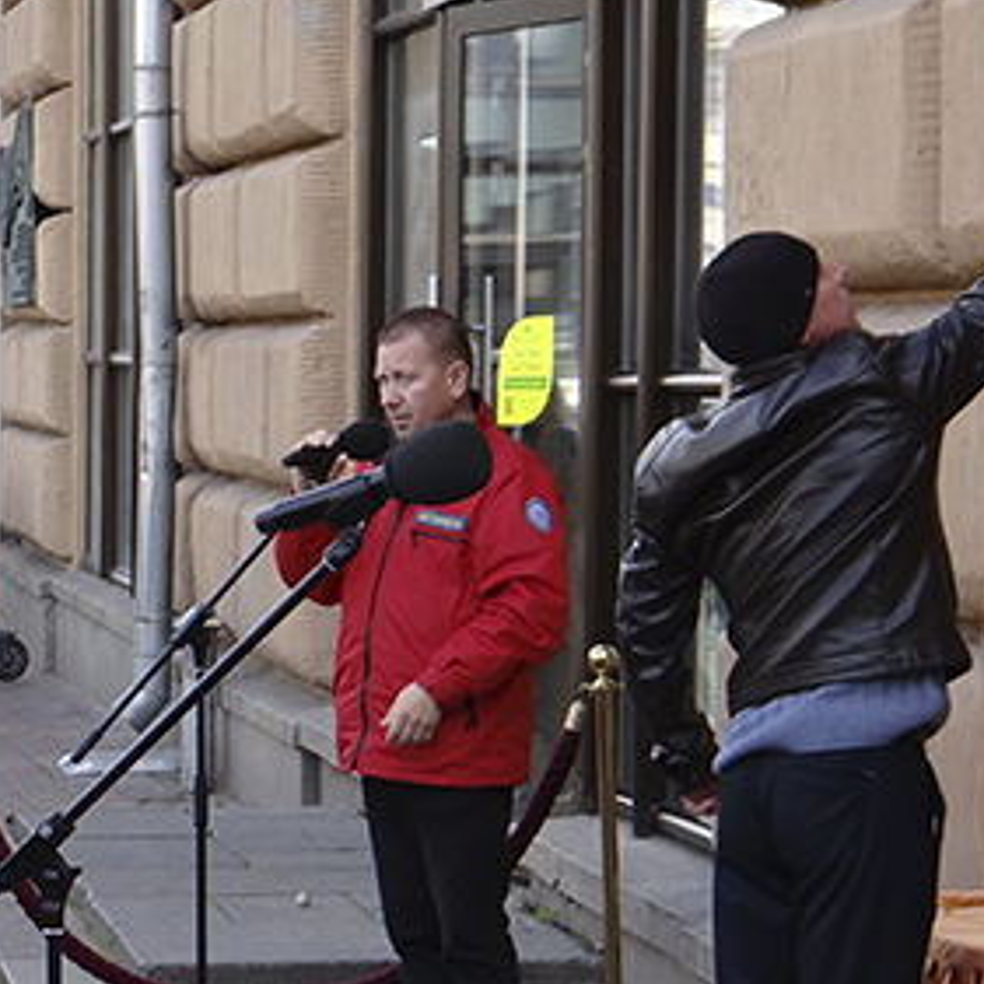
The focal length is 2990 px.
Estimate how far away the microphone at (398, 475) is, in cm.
429.7
